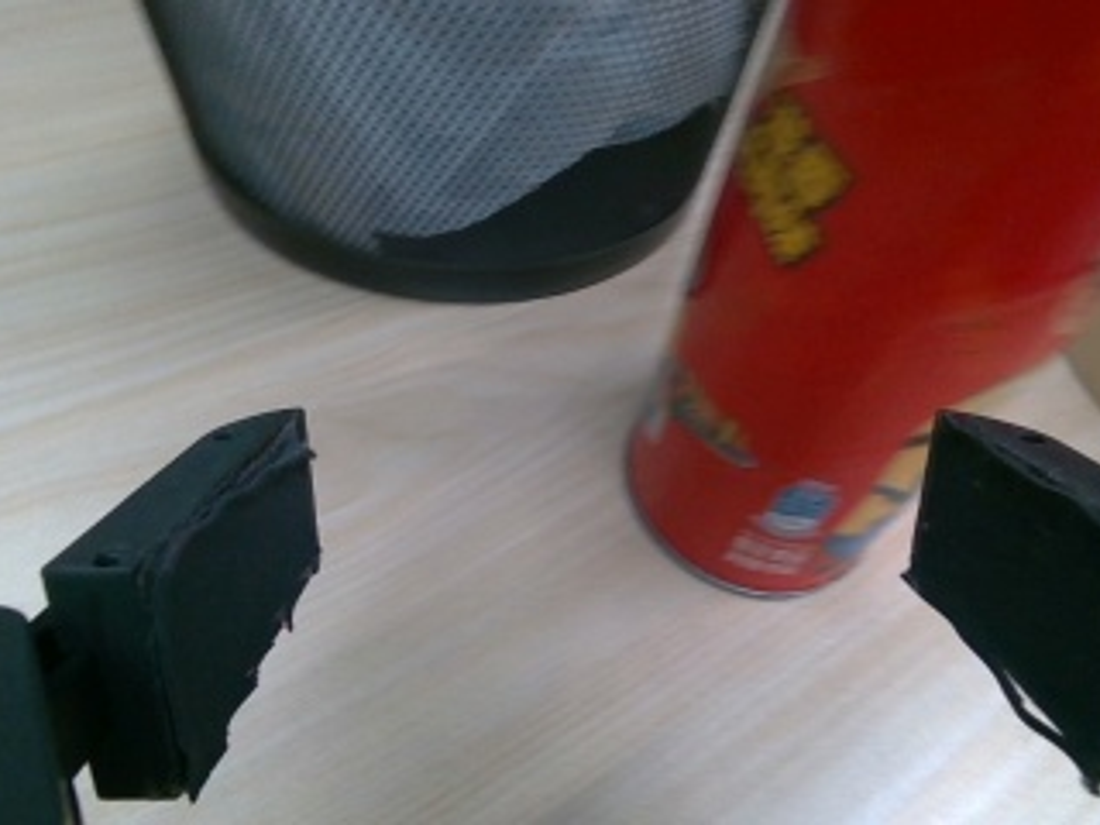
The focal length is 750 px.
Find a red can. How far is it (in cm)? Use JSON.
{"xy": [984, 139], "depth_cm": 9.0}
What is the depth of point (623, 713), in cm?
16.5
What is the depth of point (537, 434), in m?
0.209
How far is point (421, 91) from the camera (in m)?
0.175
